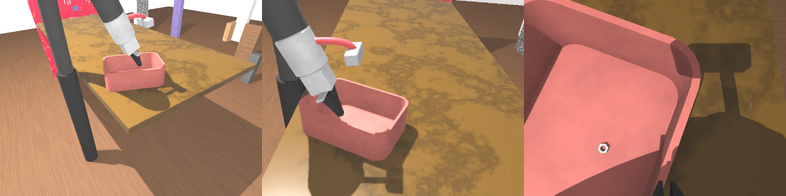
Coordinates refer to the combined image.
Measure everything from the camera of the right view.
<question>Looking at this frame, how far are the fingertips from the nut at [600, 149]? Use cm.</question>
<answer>11.6 cm</answer>
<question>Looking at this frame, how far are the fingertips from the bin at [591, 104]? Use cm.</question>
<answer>14.4 cm</answer>
